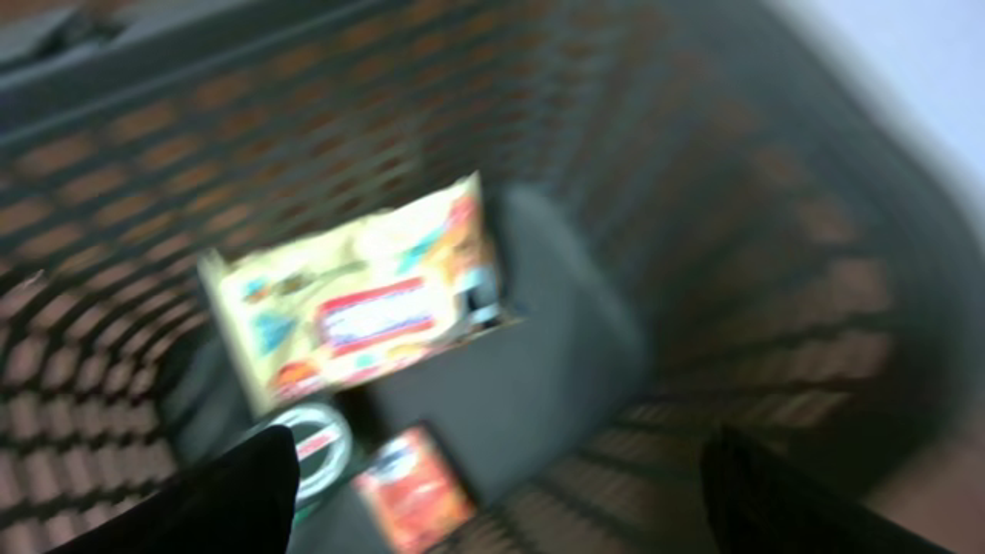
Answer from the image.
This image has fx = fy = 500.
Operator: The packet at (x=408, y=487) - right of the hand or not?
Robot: no
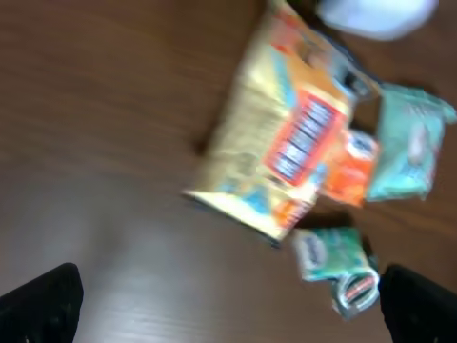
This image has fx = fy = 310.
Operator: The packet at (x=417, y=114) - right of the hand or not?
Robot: yes
